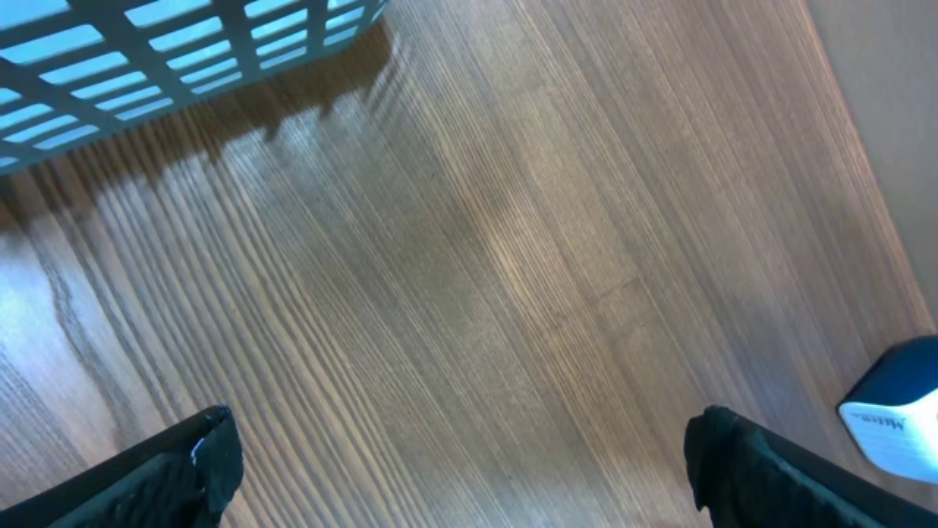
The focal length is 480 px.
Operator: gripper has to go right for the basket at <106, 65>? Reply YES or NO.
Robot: NO
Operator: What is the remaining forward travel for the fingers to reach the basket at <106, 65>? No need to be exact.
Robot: About 12 cm
